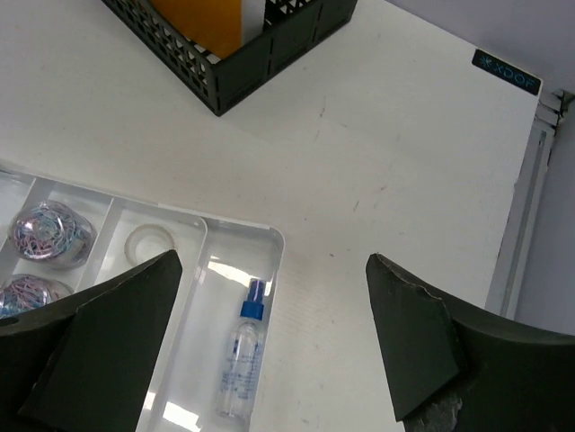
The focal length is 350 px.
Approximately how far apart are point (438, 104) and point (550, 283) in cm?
27.0

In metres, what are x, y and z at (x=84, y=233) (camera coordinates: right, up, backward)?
(-0.200, -0.012, -0.342)

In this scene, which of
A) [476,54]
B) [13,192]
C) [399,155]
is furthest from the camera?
[476,54]

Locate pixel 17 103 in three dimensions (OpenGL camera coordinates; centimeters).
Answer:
(-31.8, 13.8, -40.9)

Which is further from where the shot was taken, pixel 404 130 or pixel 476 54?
pixel 476 54

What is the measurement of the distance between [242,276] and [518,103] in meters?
0.471

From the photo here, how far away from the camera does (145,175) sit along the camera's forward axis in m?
0.404

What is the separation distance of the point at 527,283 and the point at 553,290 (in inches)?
1.20

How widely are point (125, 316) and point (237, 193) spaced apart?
0.318 m

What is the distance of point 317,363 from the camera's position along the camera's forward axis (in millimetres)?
370

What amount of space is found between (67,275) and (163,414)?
17.0 centimetres

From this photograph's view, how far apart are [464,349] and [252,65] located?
0.394 meters

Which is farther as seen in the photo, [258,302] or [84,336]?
[258,302]

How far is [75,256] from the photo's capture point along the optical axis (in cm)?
33.9

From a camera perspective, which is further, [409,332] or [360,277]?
[360,277]

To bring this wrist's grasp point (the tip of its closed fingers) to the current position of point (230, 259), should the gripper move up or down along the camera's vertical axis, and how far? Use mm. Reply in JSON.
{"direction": "down", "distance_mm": 25}

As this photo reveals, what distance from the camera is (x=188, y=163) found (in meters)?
0.415

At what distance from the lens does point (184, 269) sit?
0.377m

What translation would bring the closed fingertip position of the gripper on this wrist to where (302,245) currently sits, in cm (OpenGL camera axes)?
(2.3, -1.1, -25.6)

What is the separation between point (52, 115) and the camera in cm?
41.0

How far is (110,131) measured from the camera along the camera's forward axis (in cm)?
41.4

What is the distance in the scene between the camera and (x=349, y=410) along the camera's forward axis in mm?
361

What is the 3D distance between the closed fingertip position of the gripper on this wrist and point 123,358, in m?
0.068

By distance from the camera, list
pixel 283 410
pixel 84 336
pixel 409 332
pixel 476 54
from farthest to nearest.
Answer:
pixel 476 54, pixel 283 410, pixel 409 332, pixel 84 336

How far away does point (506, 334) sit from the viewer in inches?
2.62

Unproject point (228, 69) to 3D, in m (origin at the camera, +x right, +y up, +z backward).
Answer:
(-0.062, 0.160, -0.370)

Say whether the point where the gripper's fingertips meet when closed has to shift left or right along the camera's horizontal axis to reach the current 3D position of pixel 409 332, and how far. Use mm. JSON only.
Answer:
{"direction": "right", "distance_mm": 41}
